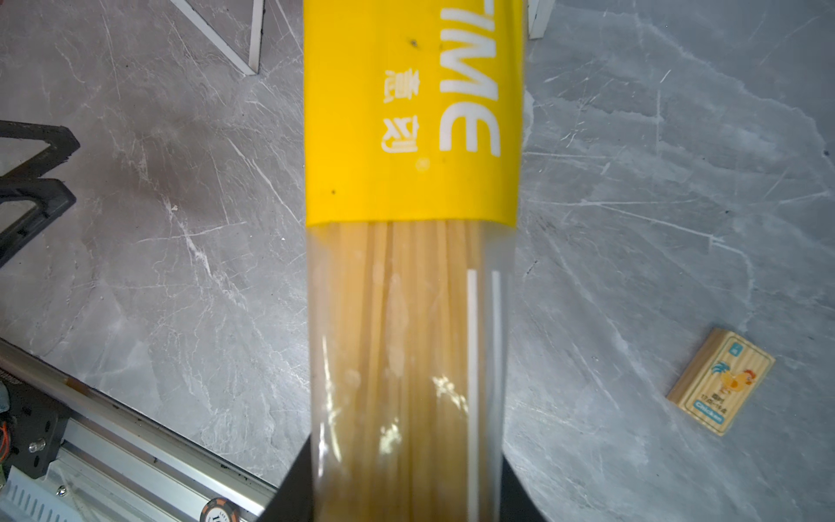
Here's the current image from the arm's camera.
Physically, the small wooden chicken block near column 729, row 366 is about 2.3 in in length.
As far as I can tell, the small wooden chicken block near column 729, row 366 is 7.7 in from the camera.
